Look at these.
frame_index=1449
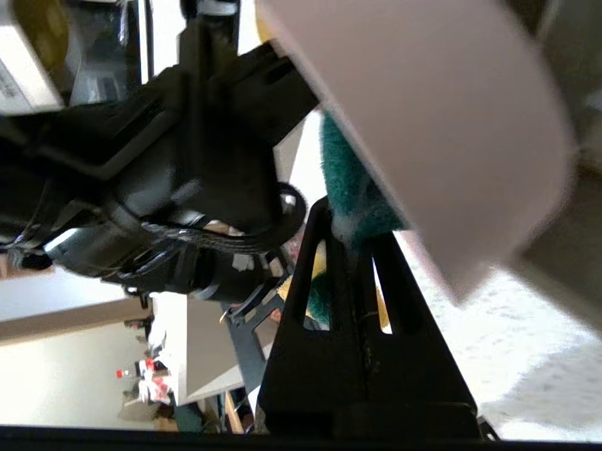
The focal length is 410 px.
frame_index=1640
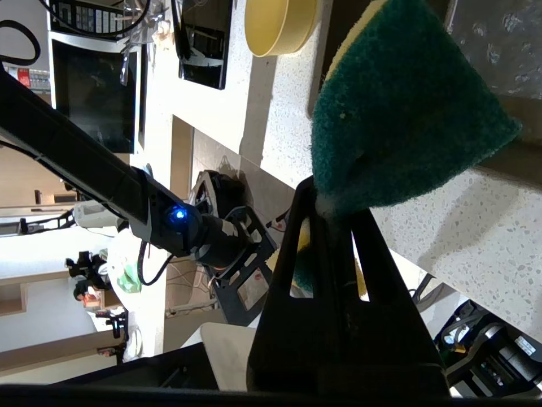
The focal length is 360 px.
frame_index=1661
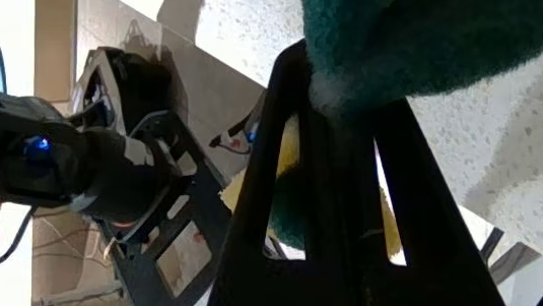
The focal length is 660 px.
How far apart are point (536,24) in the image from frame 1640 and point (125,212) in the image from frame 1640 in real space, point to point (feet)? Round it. That's roughly 2 feet.
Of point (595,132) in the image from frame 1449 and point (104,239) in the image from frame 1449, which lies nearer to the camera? The nearer one is point (104,239) in the image from frame 1449.
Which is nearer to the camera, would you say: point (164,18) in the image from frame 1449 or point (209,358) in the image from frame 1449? Point (164,18) in the image from frame 1449.
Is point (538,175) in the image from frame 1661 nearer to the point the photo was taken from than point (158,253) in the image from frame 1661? yes
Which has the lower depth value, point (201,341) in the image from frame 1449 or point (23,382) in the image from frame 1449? The closer one is point (201,341) in the image from frame 1449.
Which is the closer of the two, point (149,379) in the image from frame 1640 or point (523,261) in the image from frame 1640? It looks like point (523,261) in the image from frame 1640 is nearer.
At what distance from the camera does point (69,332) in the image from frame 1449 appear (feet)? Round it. Close to 10 feet.
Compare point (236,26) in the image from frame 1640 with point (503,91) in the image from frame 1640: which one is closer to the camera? Point (503,91) in the image from frame 1640, by the look of it.
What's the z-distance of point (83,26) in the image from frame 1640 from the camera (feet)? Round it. Somewhere near 4 feet.
